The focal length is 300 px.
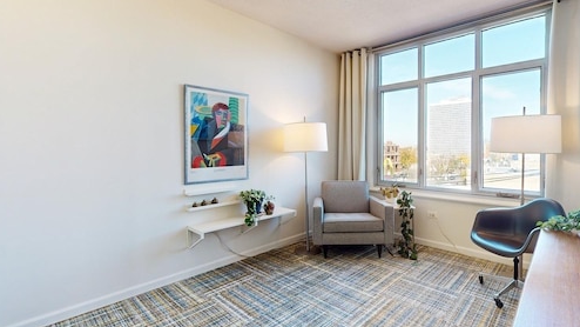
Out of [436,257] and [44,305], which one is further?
[436,257]

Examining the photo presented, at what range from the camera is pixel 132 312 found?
2.37 meters

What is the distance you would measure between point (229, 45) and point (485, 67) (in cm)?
285

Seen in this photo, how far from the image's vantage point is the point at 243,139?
10.7ft

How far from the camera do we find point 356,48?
4122 mm

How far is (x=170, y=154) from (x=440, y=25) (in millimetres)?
3270

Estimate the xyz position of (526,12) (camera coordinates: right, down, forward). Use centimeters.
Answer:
(241, -154, 278)

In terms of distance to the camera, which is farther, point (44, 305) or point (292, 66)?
point (292, 66)

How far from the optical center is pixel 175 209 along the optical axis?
2802 millimetres

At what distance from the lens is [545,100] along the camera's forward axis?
2760 millimetres

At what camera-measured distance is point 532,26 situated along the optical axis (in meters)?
2.84

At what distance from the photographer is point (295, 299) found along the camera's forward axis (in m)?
2.49

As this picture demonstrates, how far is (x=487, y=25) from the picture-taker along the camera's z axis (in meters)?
3.07

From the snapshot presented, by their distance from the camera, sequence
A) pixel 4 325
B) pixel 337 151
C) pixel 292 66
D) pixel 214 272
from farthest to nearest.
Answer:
pixel 337 151 > pixel 292 66 > pixel 214 272 > pixel 4 325

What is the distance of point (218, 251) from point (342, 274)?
127 cm

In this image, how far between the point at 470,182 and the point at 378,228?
1.23 meters

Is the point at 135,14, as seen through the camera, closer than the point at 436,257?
Yes

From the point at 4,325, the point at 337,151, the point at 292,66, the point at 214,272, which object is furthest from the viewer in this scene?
the point at 337,151

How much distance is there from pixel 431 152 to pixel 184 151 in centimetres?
290

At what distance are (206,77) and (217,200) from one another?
1235 mm

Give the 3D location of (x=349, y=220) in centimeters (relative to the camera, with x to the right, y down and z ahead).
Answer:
(66, 62, 327)

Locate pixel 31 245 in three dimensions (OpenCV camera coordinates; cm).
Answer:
(-173, 54, 214)

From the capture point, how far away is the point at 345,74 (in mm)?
4254
